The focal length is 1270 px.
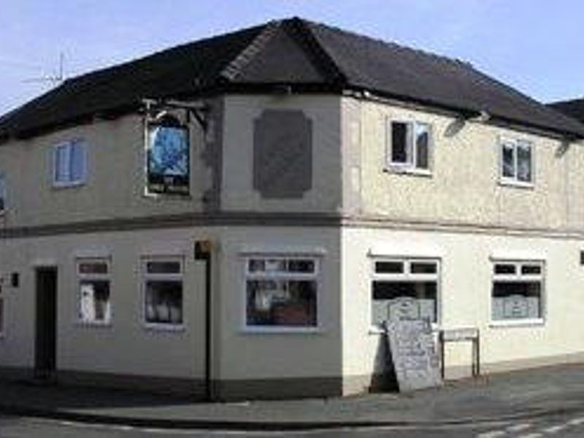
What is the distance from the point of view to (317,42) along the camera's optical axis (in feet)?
80.6

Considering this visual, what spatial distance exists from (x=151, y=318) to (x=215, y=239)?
2492 mm

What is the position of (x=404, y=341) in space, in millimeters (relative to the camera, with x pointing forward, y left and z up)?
(23438, -2076, -2265)

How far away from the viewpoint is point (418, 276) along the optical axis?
24.3 meters

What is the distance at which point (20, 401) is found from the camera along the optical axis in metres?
23.0

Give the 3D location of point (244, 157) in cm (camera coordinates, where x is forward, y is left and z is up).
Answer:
(2259, 85, 110)

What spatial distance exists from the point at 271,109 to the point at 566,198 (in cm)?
941

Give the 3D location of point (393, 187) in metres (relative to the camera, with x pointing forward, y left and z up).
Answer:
(23.83, -1.90, 0.60)

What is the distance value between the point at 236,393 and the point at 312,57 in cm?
651

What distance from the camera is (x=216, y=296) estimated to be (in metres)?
22.5

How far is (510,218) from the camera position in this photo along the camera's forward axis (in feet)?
88.7

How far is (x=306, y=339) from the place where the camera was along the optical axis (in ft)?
73.4

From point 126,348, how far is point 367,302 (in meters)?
4.87

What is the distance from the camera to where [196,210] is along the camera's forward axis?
22.9 meters

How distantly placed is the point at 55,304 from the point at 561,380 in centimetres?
1091

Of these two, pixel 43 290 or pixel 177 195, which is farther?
pixel 43 290

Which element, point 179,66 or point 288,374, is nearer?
point 288,374

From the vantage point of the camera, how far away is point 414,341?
2359cm

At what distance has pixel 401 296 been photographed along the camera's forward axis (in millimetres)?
23969

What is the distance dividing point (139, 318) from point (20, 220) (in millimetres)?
5802

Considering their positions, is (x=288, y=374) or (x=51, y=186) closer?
(x=288, y=374)
